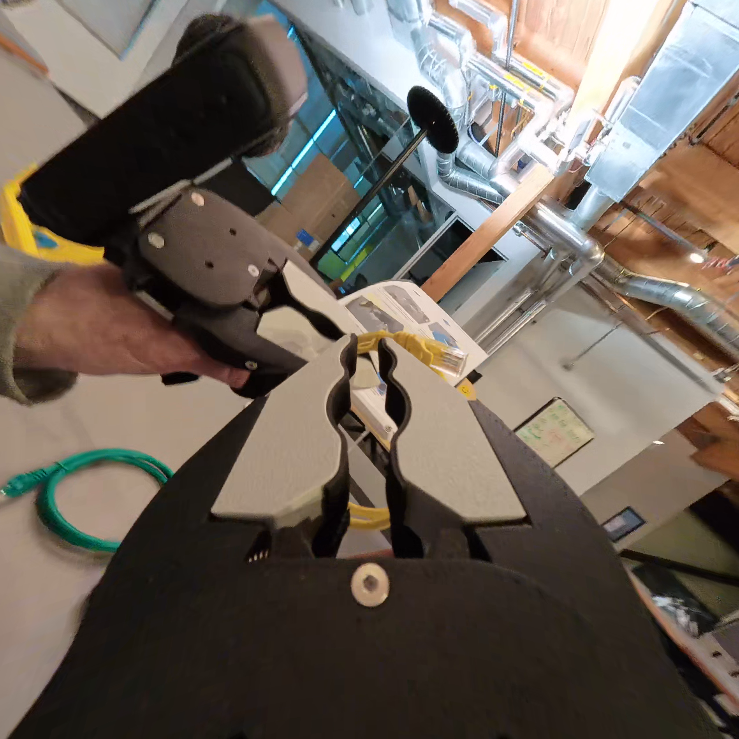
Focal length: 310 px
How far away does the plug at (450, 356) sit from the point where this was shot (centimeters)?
roughly 15.5 cm
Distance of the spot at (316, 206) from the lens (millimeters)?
roughly 3777 mm
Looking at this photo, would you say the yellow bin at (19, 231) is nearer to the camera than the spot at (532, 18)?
yes
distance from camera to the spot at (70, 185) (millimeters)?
roughly 111 mm
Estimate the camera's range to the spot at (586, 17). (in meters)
roughly 2.353 m
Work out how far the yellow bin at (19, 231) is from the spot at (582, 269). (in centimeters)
roughly 367.8 cm
